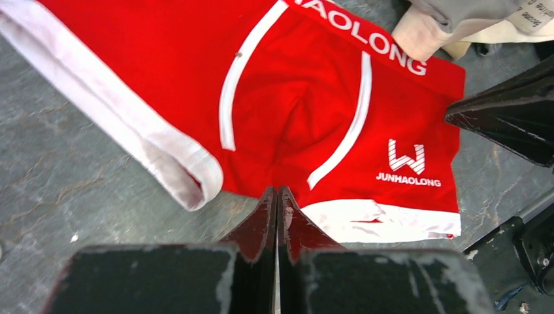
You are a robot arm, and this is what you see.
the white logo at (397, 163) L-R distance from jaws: right 4 in
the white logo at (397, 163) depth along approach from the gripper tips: 3 in
